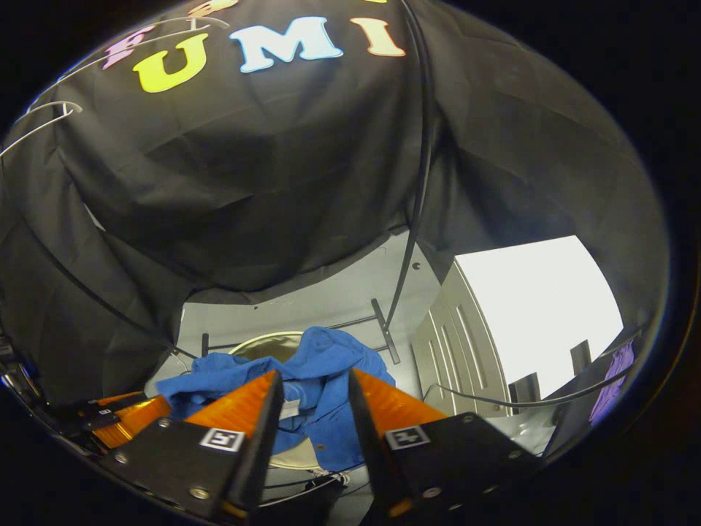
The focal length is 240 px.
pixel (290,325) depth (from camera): 107.2 centimetres.
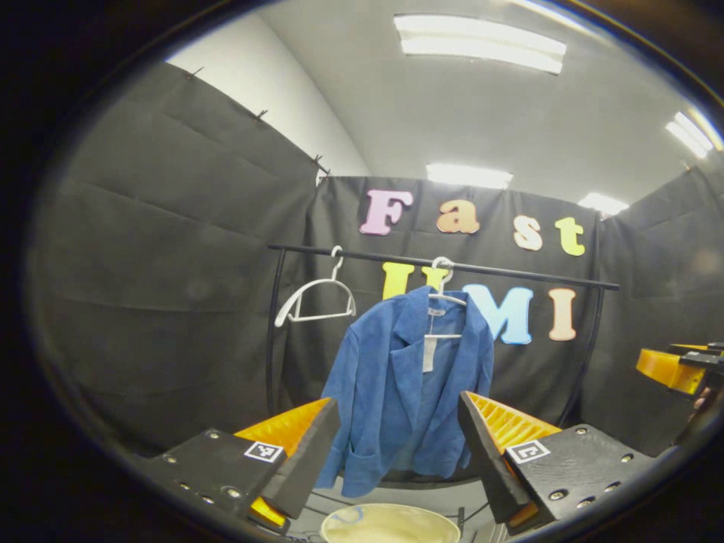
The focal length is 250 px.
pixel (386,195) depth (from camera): 139.5 centimetres.
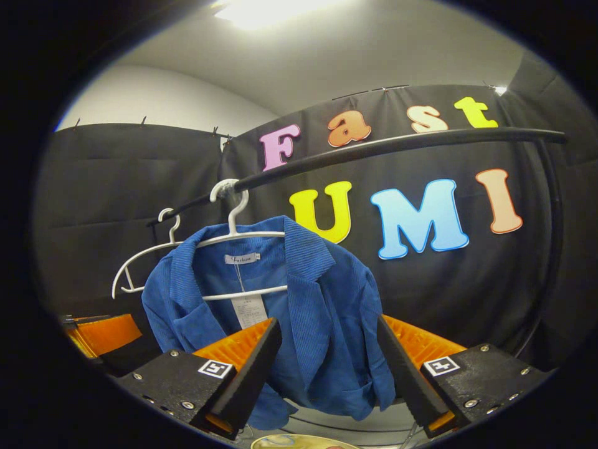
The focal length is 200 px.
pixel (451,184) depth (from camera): 60.4 centimetres.
